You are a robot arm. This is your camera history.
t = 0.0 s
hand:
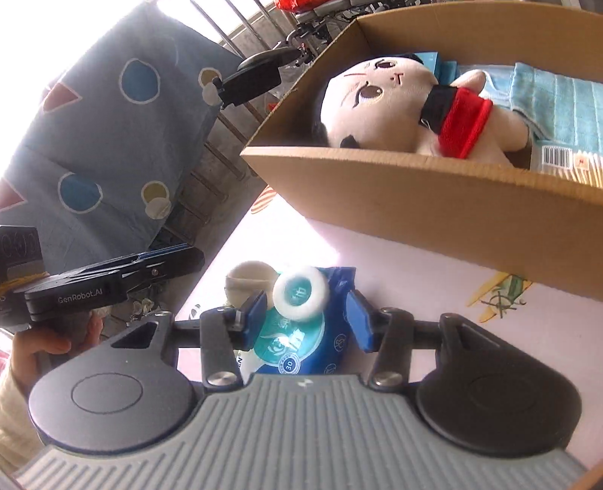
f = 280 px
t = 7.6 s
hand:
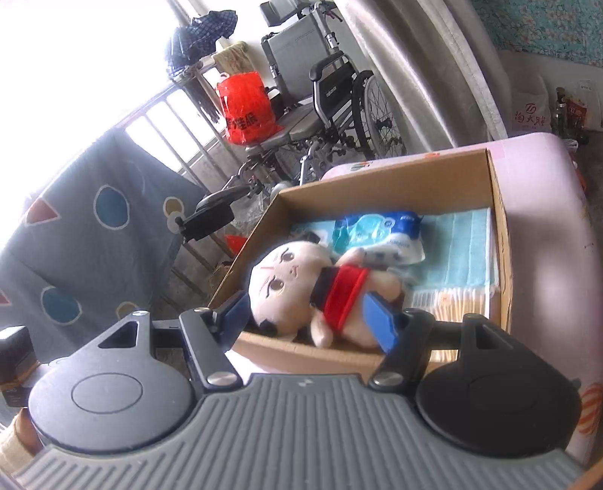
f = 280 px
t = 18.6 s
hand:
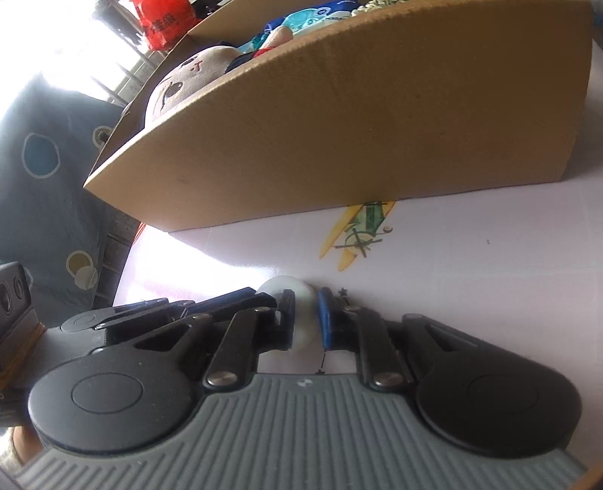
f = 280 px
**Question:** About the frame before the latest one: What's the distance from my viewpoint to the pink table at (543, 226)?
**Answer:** 315 millimetres

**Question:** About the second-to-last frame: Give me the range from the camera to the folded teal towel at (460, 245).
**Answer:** 367 millimetres

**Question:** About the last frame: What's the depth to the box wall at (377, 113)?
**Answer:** 117 millimetres

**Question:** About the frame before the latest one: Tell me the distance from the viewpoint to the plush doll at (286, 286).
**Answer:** 384 millimetres

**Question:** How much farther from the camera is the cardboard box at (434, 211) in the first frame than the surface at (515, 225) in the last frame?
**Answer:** 52 millimetres

